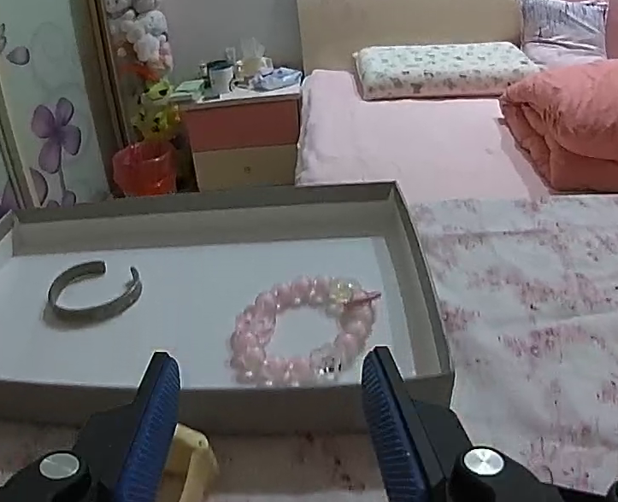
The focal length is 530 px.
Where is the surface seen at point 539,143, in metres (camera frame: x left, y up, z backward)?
(-0.577, 0.262, -1.206)

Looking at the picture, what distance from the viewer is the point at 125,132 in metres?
2.253

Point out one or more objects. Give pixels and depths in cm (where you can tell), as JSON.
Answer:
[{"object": "pink bead bracelet", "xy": [303, 330]}, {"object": "silver cuff bangle", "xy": [94, 292]}, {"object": "shallow grey tray", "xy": [325, 403], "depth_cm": 21.7}]

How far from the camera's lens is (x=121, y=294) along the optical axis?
34.2cm

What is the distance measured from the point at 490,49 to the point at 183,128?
125.5cm

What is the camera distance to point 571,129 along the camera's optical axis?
3.251ft

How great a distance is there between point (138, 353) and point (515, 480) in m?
0.251

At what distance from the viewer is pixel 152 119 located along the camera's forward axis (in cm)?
202.1

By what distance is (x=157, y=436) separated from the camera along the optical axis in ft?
0.319

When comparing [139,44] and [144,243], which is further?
[139,44]

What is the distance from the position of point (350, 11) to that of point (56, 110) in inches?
47.06

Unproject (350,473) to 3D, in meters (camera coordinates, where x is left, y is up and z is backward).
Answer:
(-0.019, -0.095, -0.212)

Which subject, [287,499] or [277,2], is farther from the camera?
[277,2]

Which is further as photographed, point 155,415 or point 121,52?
point 121,52

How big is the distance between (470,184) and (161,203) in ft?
2.911

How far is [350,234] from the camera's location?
1.259 feet

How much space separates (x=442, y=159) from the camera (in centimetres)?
126.8

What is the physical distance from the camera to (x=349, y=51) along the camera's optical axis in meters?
2.016
